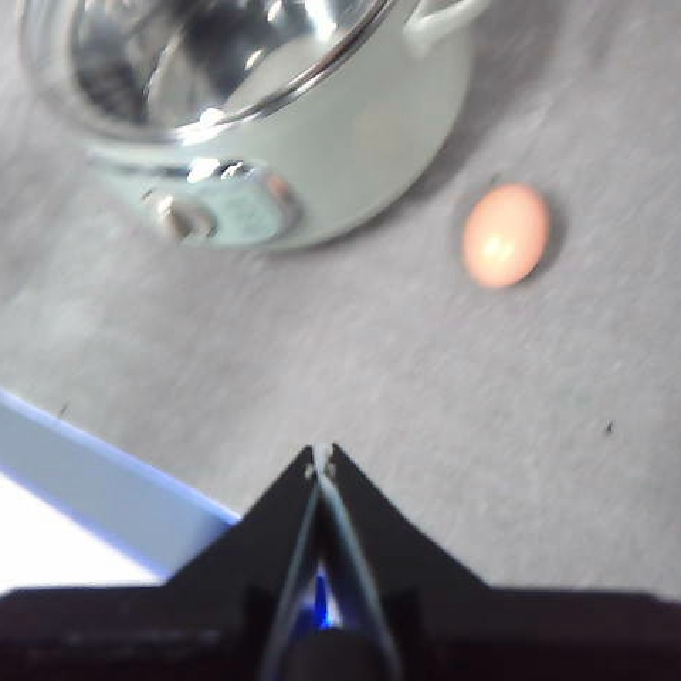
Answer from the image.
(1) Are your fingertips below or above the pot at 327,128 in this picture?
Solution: below
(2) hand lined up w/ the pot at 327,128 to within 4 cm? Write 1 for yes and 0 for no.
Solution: 0
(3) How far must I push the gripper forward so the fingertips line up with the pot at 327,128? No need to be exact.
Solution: 8 in
